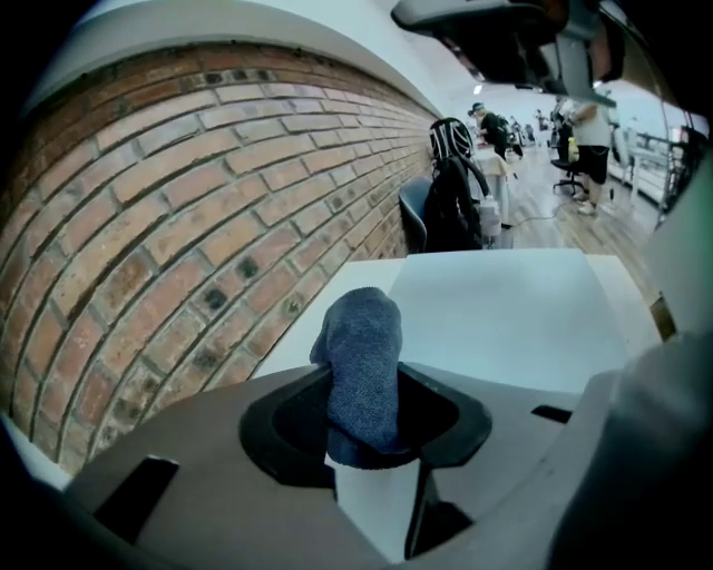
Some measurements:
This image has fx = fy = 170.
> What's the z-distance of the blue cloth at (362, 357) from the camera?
Roughly 8.3 cm from the viewpoint.
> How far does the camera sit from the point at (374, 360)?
Its depth is about 8.2 cm.
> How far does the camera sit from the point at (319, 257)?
About 39.7 cm.
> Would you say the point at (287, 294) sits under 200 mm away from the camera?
No
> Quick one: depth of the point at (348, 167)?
Approximately 46.2 cm.
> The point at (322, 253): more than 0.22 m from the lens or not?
Yes
